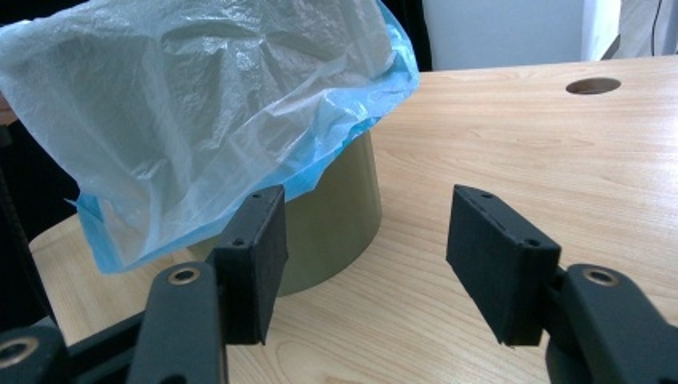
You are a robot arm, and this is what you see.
Prompt: How far away from the viewer does point 382,325 sit? Answer in a sentence.
Response: The camera's distance to point 382,325 comes out to 8.2 in.

Prompt: Could you tell me how far apart point 602,236 and point 427,282 really are? Answer in a sentence.
Response: Point 602,236 and point 427,282 are 4.4 in apart.

Prompt: Estimate the camera's range to point 374,196. Answer in a sentence.
Response: Measured from the camera, point 374,196 is 11.0 in away.

Prompt: Could you tell me how far apart point 374,196 and point 136,282 really are? Tell me briefly.
Response: Straight-line distance, point 374,196 to point 136,282: 9.3 in.

